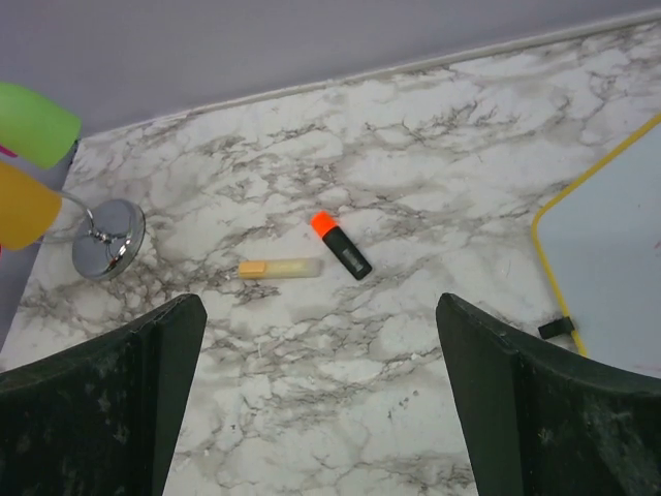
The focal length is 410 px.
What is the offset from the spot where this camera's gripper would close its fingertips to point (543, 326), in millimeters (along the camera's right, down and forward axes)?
(200, 50, 223)

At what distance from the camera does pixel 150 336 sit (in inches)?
4.17

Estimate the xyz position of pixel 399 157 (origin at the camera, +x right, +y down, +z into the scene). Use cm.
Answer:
(8.6, -12.2, 52.9)

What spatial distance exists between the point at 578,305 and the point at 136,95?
0.763 meters

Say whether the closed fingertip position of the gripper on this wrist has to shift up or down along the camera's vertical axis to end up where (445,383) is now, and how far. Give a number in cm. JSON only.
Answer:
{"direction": "down", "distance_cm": 11.6}

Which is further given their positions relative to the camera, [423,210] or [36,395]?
[423,210]

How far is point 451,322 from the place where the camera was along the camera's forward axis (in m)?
0.130

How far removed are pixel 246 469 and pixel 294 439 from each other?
7.0 cm

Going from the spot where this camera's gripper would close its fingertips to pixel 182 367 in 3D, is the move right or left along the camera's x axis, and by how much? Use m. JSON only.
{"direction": "left", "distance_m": 0.042}

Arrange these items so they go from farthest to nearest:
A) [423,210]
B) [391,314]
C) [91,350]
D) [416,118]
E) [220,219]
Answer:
[220,219], [416,118], [423,210], [391,314], [91,350]

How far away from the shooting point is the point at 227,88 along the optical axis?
27.07 inches

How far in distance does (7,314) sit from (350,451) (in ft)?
2.310

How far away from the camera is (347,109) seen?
59.3 centimetres

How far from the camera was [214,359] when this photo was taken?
0.530m

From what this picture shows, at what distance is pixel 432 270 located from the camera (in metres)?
0.459

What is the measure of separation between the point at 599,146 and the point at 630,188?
0.153 metres

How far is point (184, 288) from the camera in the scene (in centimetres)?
59.5

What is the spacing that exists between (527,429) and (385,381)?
0.372m

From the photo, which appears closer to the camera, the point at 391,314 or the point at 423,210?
the point at 391,314

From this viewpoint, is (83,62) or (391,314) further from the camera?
(83,62)

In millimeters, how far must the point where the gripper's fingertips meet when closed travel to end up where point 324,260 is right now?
368

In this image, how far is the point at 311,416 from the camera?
1.487 ft

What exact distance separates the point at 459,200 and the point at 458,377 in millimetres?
381

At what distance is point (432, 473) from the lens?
388 mm

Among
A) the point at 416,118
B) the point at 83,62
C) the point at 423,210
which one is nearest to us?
the point at 423,210

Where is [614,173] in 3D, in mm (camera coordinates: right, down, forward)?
(226, -63, 323)

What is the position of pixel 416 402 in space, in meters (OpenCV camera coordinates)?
(0.086, 0.156, 0.416)
